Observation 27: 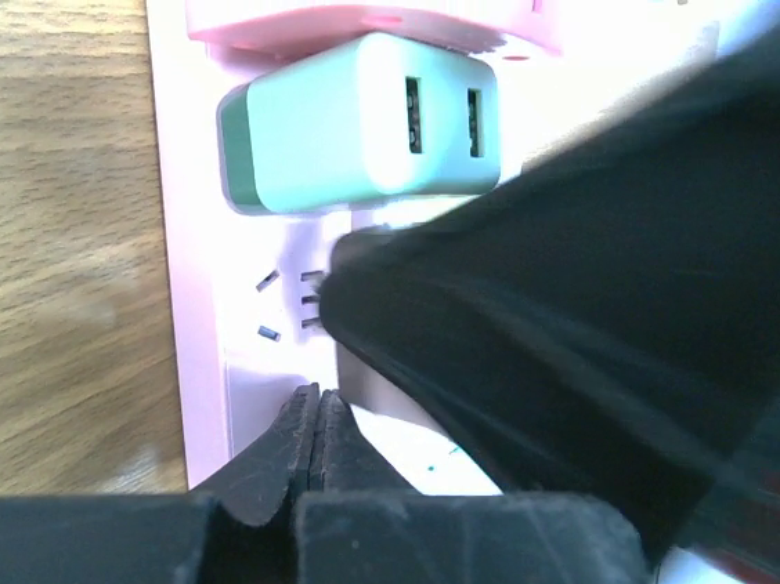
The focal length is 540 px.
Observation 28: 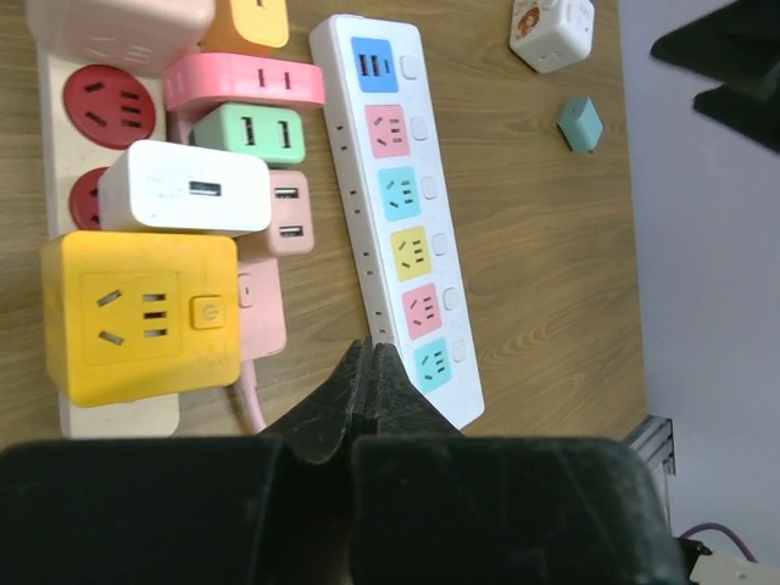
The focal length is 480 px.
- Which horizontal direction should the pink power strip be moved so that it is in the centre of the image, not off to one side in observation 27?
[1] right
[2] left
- 1
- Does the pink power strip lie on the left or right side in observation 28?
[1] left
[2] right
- 1
